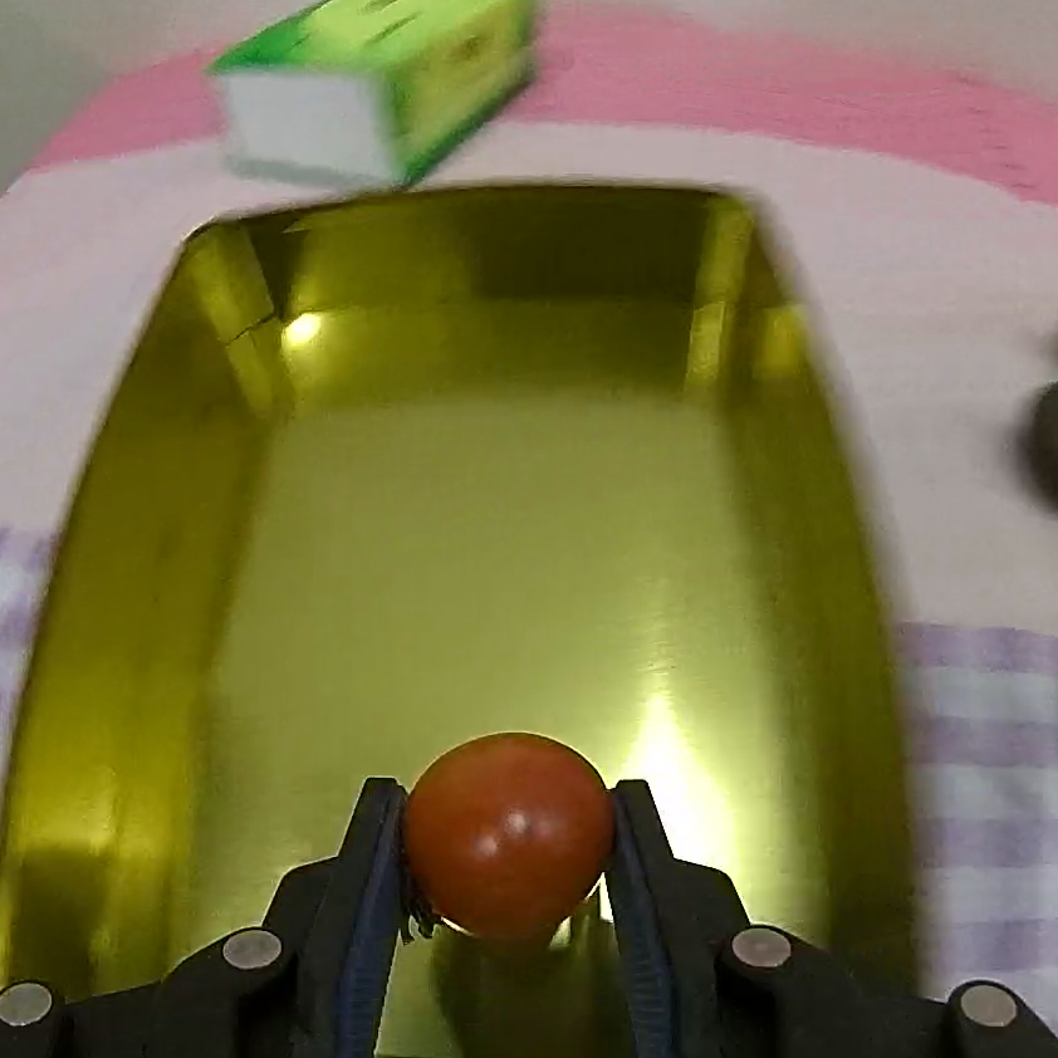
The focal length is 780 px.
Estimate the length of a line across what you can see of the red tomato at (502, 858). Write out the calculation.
True size ≈ 3.1 cm
Opposite edges: (484, 942), (530, 734)
Apparent size = √((530 - 484)² + (942 - 734)²) = 213 px
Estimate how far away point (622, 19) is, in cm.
37.1
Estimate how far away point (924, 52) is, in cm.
33.8
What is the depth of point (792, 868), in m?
0.16
